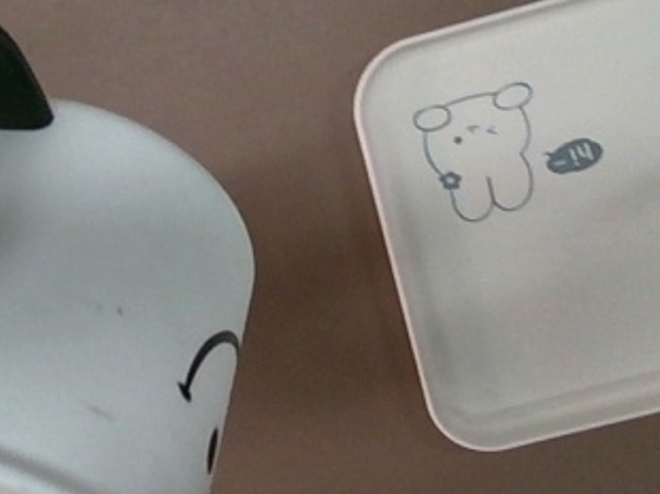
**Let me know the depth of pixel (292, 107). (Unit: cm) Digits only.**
41.5

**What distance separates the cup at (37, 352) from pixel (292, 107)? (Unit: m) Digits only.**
0.310

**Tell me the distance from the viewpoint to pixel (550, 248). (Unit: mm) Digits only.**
436

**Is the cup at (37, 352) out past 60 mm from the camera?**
yes

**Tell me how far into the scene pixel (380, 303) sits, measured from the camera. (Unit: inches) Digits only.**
17.2

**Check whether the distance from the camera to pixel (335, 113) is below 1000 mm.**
yes

